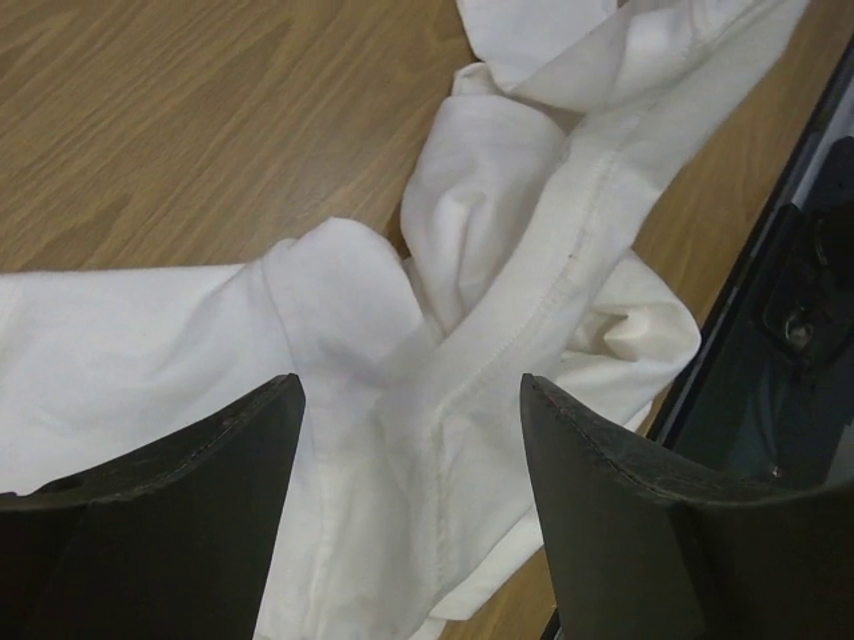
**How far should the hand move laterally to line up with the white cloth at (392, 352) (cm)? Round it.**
left 1 centimetre

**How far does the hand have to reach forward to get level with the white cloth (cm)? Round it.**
6 centimetres

